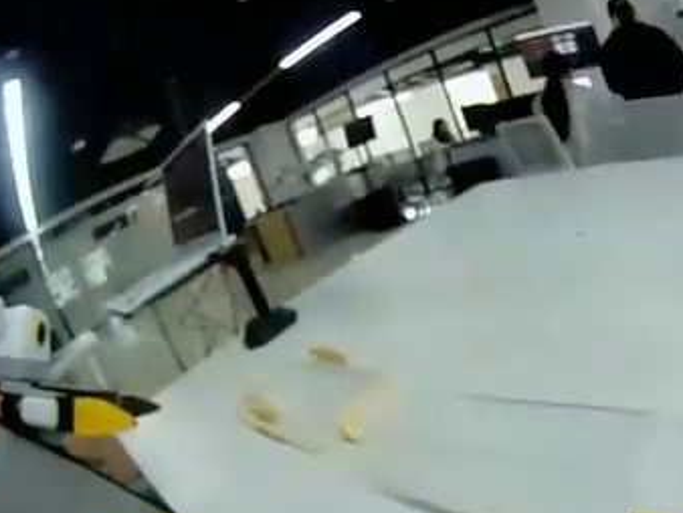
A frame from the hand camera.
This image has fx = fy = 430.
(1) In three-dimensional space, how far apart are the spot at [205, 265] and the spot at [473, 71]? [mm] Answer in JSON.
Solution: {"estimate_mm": 5445}
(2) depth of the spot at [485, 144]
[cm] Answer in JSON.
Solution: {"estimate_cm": 464.0}
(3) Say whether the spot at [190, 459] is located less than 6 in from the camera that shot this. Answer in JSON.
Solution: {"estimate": false}
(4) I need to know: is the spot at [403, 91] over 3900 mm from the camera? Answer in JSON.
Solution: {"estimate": true}
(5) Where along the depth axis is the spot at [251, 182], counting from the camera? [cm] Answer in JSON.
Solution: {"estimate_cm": 560.9}
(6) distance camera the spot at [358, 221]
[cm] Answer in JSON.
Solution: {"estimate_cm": 545.4}
